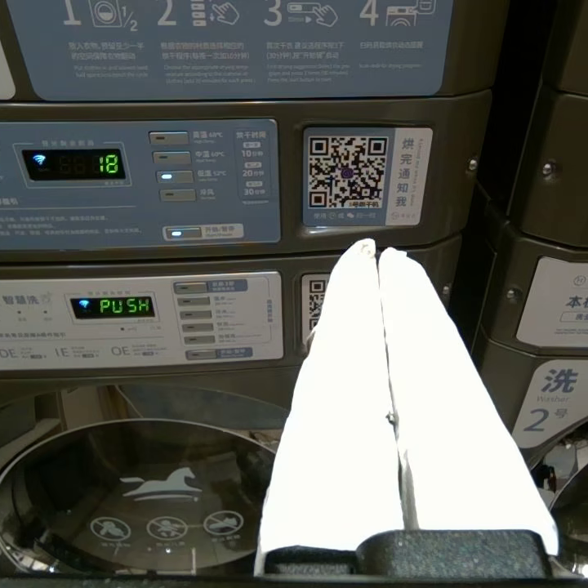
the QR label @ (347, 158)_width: 0.061 m
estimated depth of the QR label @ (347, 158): 0.412 m
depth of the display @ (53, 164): 0.382 m
